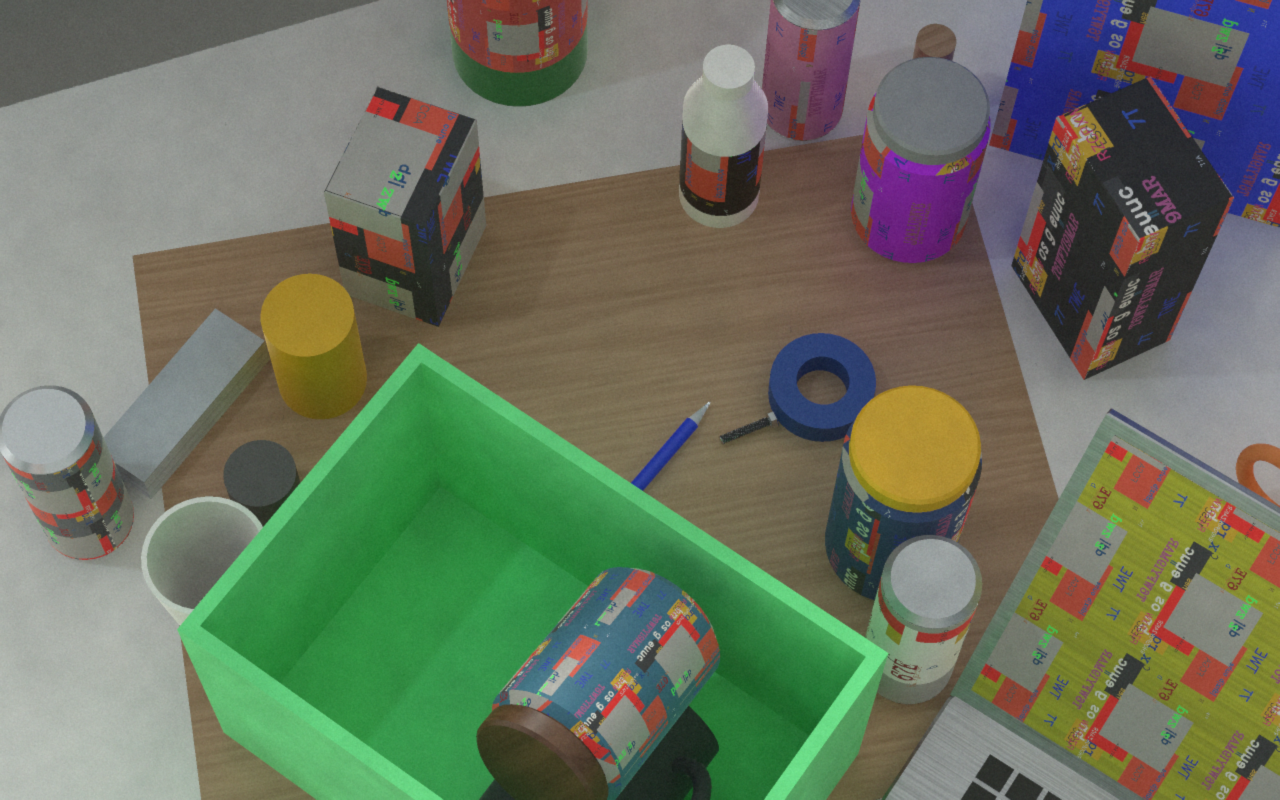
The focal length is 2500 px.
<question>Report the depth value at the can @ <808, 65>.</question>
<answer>Roughly 1.51 m</answer>
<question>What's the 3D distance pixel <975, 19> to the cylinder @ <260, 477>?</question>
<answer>Roughly 0.56 m</answer>
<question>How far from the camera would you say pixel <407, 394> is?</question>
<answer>Roughly 1.34 m</answer>
